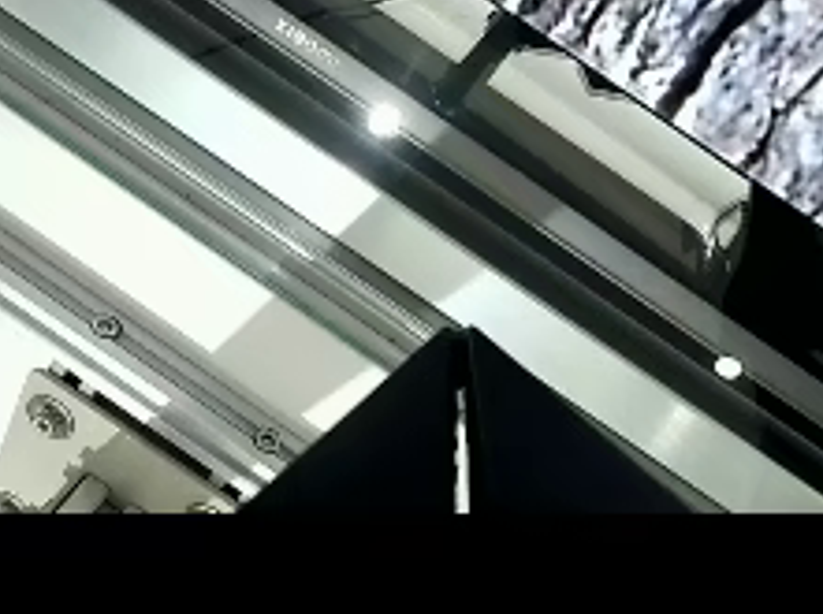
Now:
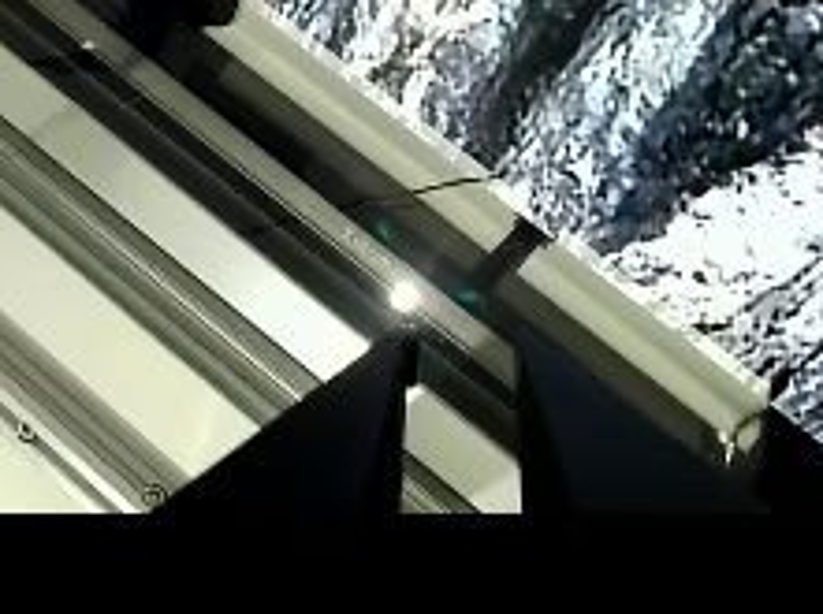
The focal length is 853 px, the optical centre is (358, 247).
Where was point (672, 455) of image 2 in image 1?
on the gripper
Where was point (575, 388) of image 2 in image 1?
on the gripper
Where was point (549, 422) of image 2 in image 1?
on the gripper
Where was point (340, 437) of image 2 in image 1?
on the gripper
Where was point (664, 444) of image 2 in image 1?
on the gripper
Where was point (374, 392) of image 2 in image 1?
on the gripper
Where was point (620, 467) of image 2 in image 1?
on the gripper
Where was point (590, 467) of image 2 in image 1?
on the gripper
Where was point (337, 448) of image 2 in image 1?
on the gripper
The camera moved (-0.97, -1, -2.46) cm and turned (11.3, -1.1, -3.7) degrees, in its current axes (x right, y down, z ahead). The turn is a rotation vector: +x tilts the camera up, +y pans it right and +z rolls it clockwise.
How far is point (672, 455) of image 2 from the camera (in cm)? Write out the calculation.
Same point in image 1: it moves with the camera, so can't triangulate
Estimated depth ~ 11.2 cm
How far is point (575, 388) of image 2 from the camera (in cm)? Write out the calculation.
Same point in image 1: it moves with the camera, so can't triangulate
Estimated depth ~ 13.6 cm
